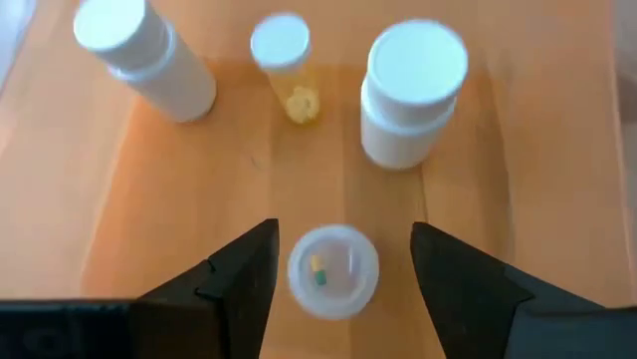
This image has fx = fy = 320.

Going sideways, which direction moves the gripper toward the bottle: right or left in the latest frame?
Left
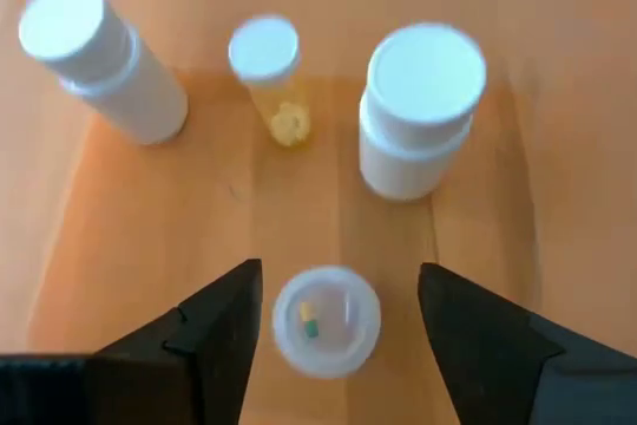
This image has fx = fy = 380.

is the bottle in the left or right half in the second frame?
Left
